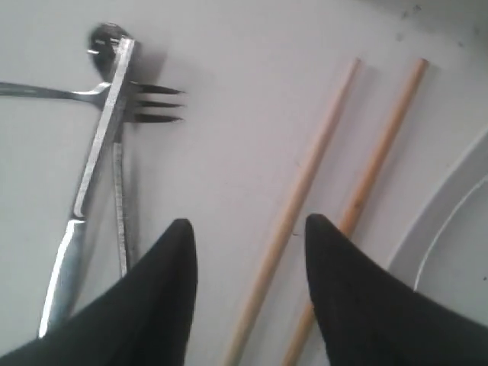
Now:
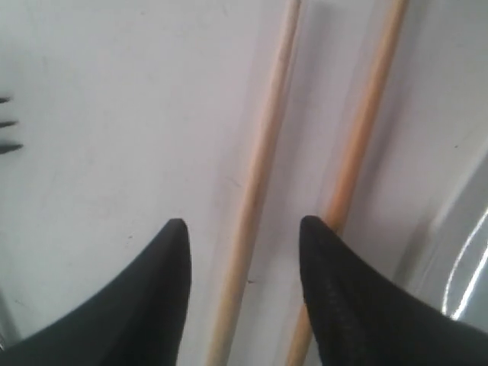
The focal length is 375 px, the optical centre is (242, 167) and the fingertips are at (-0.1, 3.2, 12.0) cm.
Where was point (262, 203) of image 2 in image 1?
[311, 182]
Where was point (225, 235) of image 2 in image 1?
[283, 200]
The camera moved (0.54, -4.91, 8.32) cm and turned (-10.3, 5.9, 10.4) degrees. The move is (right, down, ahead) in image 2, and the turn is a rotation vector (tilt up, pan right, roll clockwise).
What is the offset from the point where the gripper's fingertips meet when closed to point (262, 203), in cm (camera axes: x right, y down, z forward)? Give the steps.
Same point in image 1: (311, 182)
Lens distortion: small
With the camera's turn undone = (311, 182) rotated by (10.3, -5.9, -10.4) degrees = (268, 106)
Parallax in y = 106 - 203 = -97 px
Pixels from centre = 106 - 167 = -61 px
Depth = (focal length × move down - pixels from centre × move ahead) / parallax = (375 × (-4.91) - (-61) × 8.32) / (-97) = (-1841.25 - (-507.52)) / (-97) = -1333.73 / (-97) = 13.7 cm
Right of the camera = (x - centre x) × depth / focal length = (262 - 242) × 13.7 / 375 = 0.7 cm
Down from the camera = (y - centre y) × depth / focal length = (203 - 167) × 13.7 / 375 = 1.3 cm
From the fingertips = (right, down, depth) - fingertips = (0.7, 1.3, 13.7) - (-0.1, 3.2, 12.0) = (0.8, -1.9, 1.7) cm
Between the fingers? no
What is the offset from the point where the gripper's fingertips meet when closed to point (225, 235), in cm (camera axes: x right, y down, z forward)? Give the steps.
Same point in image 1: (283, 200)
Lens distortion: small
With the camera's turn undone = (283, 200) rotated by (10.3, -5.9, -10.4) degrees = (244, 128)
Parallax in y = 128 - 235 = -107 px
Pixels from centre = 128 - 167 = -39 px
Depth = (focal length × move down - pixels from centre × move ahead) / parallax = (375 × (-4.91) - (-39) × 8.32) / (-107) = (-1841.25 - (-324.48)) / (-107) = -1516.77 / (-107) = 14.2 cm
Right of the camera = (x - centre x) × depth / focal length = (225 - 242) × 14.2 / 375 = -0.6 cm
Down from the camera = (y - centre y) × depth / focal length = (235 - 167) × 14.2 / 375 = 2.6 cm
From the fingertips = (right, down, depth) - fingertips = (-0.6, 2.6, 14.2) - (-0.1, 3.2, 12.0) = (-0.5, -0.6, 2.2) cm
Between the fingers? no
